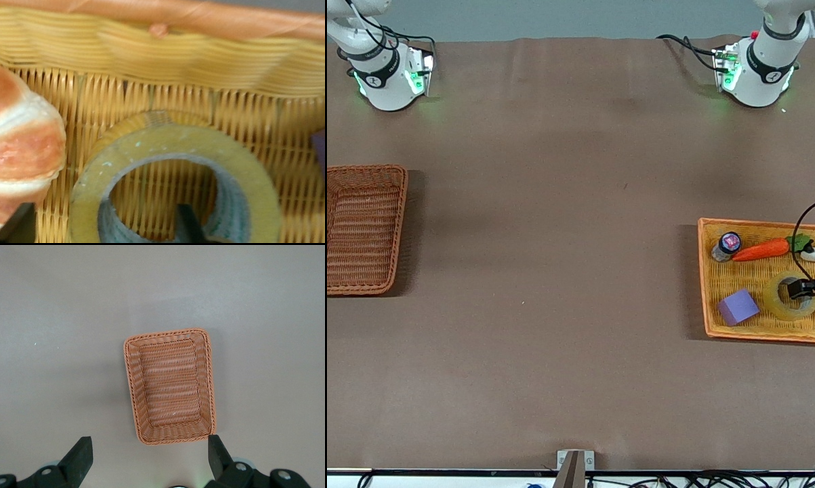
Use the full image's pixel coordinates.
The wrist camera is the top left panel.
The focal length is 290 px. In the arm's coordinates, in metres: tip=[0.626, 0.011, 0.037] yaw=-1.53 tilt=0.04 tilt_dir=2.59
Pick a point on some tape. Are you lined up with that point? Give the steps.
Tape: pixel (176, 195)
Spot straight below the gripper: (105, 225)
Gap right in the image ≈ 0.047 m
Gap up in the image ≈ 0.002 m
Image right, in the arm's axes = (cos(yaw), sin(yaw)) = (cos(-1.53), sin(-1.53)) = (0.041, -0.999)
Image up, in the arm's axes = (-sin(yaw), cos(yaw)) = (0.999, 0.041)
Move = gap right × image right + gap up × image up = 0.047 × (0.041, -0.999) + 0.002 × (0.999, 0.041) = (0.004, -0.047) m
Goal = tip + move = (0.626, 0.011) + (0.004, -0.047) = (0.630, -0.036) m
Length of the move = √(0.004² + (-0.047)²) = 0.047 m
Lined up (within 0.02 m)? 0.047 ≥ 0.02, so no
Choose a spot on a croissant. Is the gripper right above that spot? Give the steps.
Croissant: pixel (3, 144)
Spot straight below the gripper: (105, 225)
Gap right in the image ≈ -0.049 m
Gap up in the image ≈ 0.052 m
Image right, in the arm's axes = (cos(yaw), sin(yaw)) = (cos(-1.53), sin(-1.53)) = (0.041, -0.999)
Image up, in the arm's axes = (-sin(yaw), cos(yaw)) = (0.999, 0.041)
Move = gap right × image right + gap up × image up = -0.049 × (0.041, -0.999) + 0.052 × (0.999, 0.041) = (0.050, 0.051) m
Goal = tip + move = (0.626, 0.011) + (0.050, 0.051) = (0.676, 0.062) m
Length of the move = √(0.050² + 0.051²) = 0.071 m
Lined up (within 0.02 m)? 0.071 ≥ 0.02, so no
